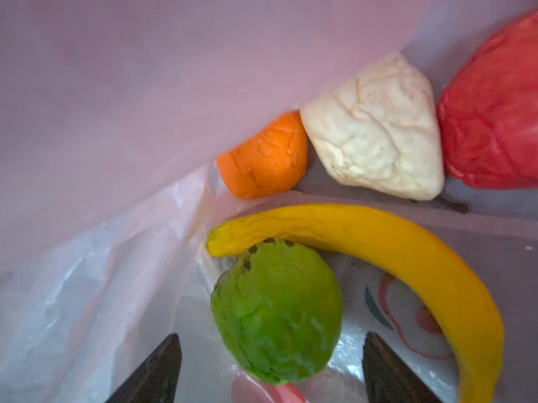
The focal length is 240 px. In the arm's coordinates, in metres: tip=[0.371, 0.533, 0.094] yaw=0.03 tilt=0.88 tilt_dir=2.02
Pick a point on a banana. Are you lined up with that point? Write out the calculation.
Banana: pixel (363, 232)
Spot straight below the gripper: (278, 344)
Error right in the picture ≈ 0.036 m
Error up in the picture ≈ 0.049 m
Picture right, in the arm's axes = (cos(yaw), sin(yaw)) = (cos(0.03), sin(0.03)) = (1.000, 0.030)
Picture up, in the arm's axes = (-sin(yaw), cos(yaw)) = (-0.030, 1.000)
Move = error right × picture right + error up × picture up = 0.036 × (1.000, 0.030) + 0.049 × (-0.030, 1.000) = (0.035, 0.050) m
Target = tip + move = (0.371, 0.533) + (0.035, 0.050) = (0.406, 0.583) m
Length of the move = √(0.035² + 0.050²) = 0.061 m
Lined up (within 0.02 m)? 0.061 ≥ 0.02, so no
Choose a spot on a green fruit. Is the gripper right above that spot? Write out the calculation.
Green fruit: pixel (276, 301)
Spot straight below the gripper: (278, 344)
Error right in the picture ≈ -0.001 m
Error up in the picture ≈ 0.016 m
Picture right, in the arm's axes = (cos(yaw), sin(yaw)) = (cos(0.03), sin(0.03)) = (1.000, 0.030)
Picture up, in the arm's axes = (-sin(yaw), cos(yaw)) = (-0.030, 1.000)
Move = error right × picture right + error up × picture up = -0.001 × (1.000, 0.030) + 0.016 × (-0.030, 1.000) = (-0.001, 0.016) m
Target = tip + move = (0.371, 0.533) + (-0.001, 0.016) = (0.370, 0.549) m
Length of the move = √((-0.001)² + 0.016²) = 0.016 m
Lined up (within 0.02 m)? 0.016 < 0.02, so yes
